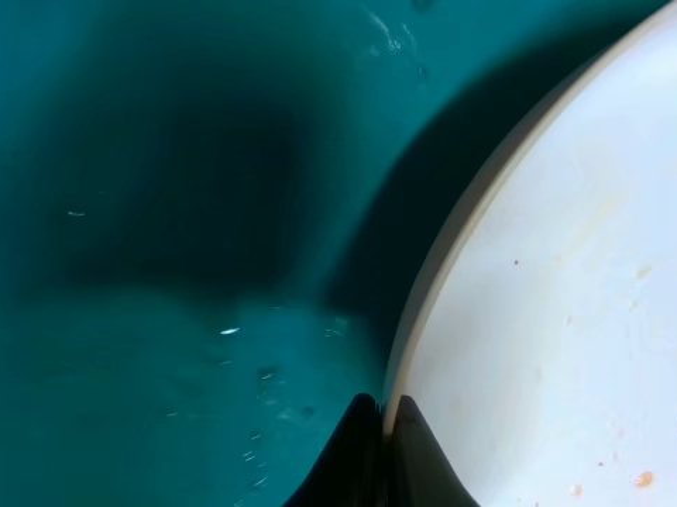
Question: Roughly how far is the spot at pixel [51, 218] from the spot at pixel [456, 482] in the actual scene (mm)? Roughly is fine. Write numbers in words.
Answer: Ninety-eight millimetres

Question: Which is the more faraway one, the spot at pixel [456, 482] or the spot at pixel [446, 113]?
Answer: The spot at pixel [446, 113]

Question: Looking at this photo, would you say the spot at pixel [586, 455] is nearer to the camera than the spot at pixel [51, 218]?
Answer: No

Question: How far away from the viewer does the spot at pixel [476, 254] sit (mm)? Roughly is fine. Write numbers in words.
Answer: One hundred eight millimetres

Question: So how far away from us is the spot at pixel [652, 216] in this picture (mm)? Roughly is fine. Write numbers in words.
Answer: One hundred seventeen millimetres

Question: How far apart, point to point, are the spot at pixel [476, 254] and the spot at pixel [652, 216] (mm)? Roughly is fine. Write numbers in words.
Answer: Fifty-four millimetres

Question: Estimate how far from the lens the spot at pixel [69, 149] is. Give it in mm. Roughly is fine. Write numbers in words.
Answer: One hundred two millimetres

